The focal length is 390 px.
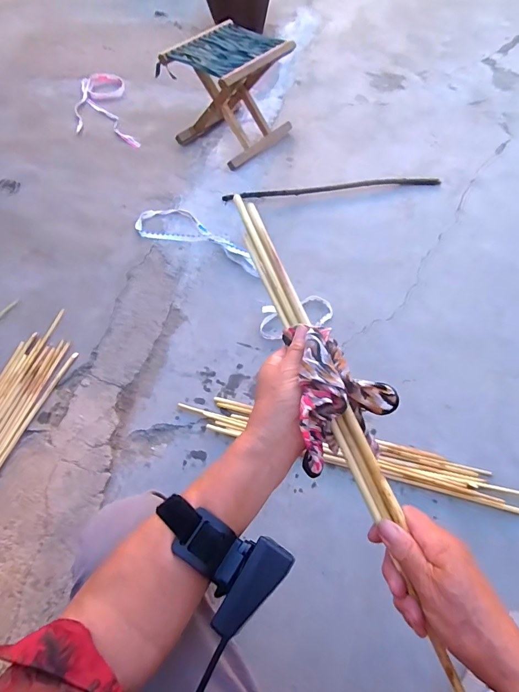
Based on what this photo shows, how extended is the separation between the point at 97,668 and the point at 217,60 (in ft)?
4.234

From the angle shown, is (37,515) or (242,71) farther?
(242,71)

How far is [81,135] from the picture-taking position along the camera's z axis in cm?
137.0

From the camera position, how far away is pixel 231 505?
0.996ft

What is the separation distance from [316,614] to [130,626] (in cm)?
52.8

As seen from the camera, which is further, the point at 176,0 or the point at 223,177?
the point at 176,0

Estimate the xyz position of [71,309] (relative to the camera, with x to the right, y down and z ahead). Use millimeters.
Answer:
(-474, -93, 989)

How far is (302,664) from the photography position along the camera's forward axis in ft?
2.104

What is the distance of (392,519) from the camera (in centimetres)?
31.9

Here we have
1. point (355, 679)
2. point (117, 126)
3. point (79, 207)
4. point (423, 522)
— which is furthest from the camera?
point (117, 126)

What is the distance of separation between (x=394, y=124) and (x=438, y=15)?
0.861 meters

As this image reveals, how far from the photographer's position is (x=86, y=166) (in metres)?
1.290

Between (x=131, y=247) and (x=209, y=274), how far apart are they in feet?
0.796

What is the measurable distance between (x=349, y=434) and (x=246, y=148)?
3.680 feet

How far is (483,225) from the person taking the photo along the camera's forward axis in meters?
1.078

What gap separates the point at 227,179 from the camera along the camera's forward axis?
120.4 centimetres

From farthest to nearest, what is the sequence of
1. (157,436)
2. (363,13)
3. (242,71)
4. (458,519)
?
(363,13), (242,71), (157,436), (458,519)

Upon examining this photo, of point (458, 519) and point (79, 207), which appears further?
point (79, 207)

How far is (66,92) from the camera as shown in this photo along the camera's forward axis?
62.66 inches

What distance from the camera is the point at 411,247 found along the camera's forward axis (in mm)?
1049

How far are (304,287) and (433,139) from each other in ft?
2.344

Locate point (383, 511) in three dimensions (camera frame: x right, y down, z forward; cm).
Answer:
(10.2, 13.7, 32.4)

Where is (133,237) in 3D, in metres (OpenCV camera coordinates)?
(-0.354, -0.305, 1.097)
